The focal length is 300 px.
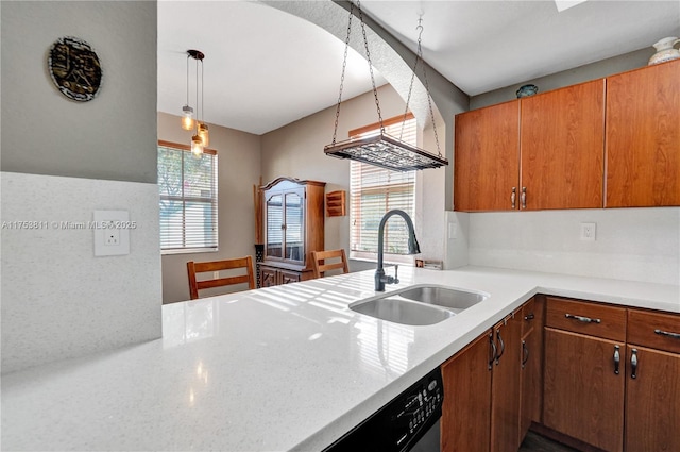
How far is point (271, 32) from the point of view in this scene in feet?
6.67

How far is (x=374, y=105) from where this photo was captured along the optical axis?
290cm

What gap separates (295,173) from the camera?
390 centimetres

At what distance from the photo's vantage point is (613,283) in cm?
175

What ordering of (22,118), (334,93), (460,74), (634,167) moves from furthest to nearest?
(334,93), (460,74), (634,167), (22,118)

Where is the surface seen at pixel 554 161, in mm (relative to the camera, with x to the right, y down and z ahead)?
(1332, -403, 1837)

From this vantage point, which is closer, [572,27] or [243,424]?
[243,424]

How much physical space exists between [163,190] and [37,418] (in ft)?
12.0

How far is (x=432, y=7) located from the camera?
4.87 ft

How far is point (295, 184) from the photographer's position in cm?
339

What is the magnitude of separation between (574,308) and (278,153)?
3635 mm

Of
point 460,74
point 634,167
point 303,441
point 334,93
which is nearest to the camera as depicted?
point 303,441

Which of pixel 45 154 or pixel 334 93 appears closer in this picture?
pixel 45 154

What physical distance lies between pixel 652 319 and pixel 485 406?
96cm

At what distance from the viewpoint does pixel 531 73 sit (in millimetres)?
2092

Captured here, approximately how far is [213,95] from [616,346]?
12.1 ft

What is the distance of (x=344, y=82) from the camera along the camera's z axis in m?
2.75

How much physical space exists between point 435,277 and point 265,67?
85.2 inches

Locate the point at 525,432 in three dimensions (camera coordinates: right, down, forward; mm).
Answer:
(1007, 1119, 1604)

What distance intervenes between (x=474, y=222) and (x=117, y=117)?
7.98 ft

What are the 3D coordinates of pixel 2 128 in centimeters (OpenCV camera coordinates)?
(-74, -21, 65)

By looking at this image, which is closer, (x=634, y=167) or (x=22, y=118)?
(x=22, y=118)

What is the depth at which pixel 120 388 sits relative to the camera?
0.62 m
